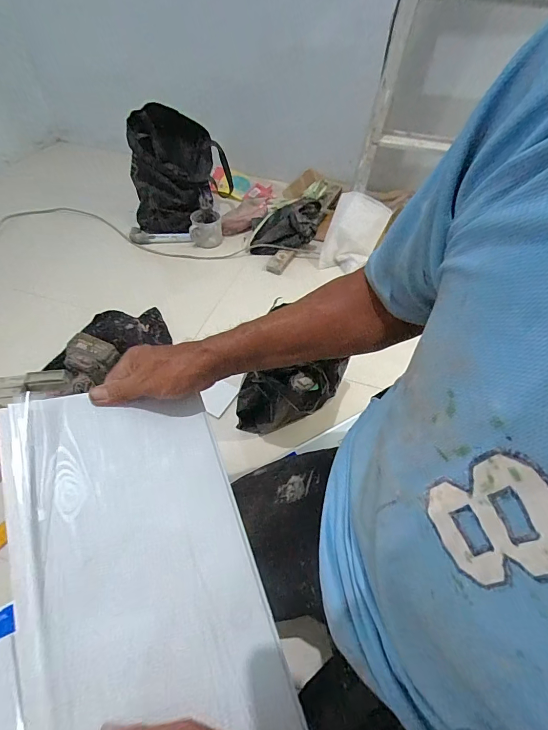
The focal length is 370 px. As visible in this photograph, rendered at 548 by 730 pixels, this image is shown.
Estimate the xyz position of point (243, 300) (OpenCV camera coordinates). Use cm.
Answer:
(-9.5, -20.6, 118.7)

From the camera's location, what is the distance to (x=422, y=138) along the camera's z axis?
1.09m

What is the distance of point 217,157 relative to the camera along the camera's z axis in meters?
1.44

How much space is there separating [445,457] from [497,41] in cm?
149.7

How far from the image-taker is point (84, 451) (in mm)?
397

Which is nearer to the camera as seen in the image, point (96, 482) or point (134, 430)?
point (96, 482)

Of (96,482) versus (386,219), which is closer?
(96,482)

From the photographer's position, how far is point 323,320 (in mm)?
420

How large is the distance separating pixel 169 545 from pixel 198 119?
1.25 metres

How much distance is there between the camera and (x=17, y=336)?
1.12m

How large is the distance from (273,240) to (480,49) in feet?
2.74

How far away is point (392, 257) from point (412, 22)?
0.94 meters

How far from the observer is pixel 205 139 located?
122.6 cm

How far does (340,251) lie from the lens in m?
1.20

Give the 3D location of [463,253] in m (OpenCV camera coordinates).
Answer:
(0.111, -0.066, 0.219)

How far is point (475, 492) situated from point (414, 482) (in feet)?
0.16

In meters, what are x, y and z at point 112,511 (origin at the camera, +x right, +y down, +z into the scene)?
(-0.166, 0.151, 0.384)

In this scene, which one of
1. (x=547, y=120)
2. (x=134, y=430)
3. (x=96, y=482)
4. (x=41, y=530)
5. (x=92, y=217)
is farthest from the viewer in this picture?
(x=92, y=217)

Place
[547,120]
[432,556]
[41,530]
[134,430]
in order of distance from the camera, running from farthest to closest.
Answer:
1. [134,430]
2. [41,530]
3. [432,556]
4. [547,120]

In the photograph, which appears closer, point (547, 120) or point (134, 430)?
point (547, 120)

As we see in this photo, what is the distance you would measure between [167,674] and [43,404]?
0.29m

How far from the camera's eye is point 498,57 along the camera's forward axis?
1.18 metres

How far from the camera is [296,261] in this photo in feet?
4.01
